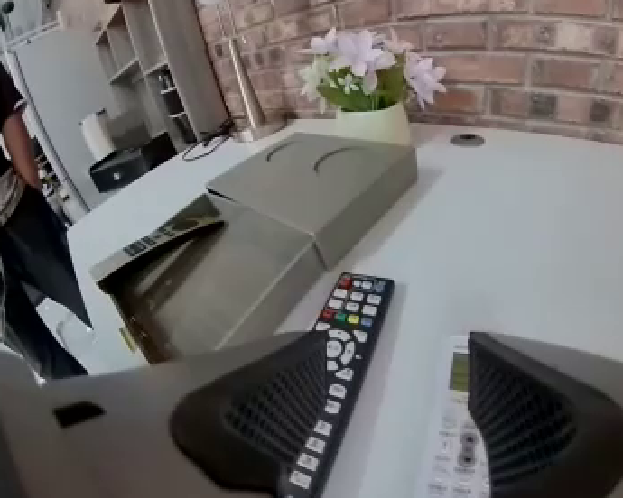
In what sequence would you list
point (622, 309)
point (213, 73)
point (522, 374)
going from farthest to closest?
point (213, 73)
point (622, 309)
point (522, 374)

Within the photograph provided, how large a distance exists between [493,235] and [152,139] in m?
0.871

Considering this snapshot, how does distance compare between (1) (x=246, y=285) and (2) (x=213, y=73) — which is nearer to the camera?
(1) (x=246, y=285)

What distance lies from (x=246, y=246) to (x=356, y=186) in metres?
0.148

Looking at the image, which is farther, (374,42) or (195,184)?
(195,184)

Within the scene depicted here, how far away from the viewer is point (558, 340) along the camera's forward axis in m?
0.143

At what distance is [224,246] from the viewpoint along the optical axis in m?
0.349

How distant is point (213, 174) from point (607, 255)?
2.084 feet

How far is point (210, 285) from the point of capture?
12.06 inches

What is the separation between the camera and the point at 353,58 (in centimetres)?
30.7

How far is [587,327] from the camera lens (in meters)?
0.136

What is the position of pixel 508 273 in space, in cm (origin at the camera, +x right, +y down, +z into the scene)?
(16.6, 2.7, 19.7)

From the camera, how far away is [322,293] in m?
0.256

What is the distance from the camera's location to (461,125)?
1.391ft

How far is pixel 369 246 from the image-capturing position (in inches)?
10.99

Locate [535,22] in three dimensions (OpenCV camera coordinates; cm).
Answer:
(31.2, -33.6, 22.4)

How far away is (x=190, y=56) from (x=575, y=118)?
40.20 inches

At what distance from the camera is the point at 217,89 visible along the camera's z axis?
0.842 metres

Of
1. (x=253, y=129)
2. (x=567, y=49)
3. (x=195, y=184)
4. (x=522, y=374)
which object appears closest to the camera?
(x=522, y=374)

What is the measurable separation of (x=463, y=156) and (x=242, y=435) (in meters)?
0.414

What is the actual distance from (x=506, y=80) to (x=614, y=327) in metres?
0.410

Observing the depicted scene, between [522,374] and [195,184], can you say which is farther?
[195,184]

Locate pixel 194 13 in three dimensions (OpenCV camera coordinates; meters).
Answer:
(-0.423, -0.699, 0.681)
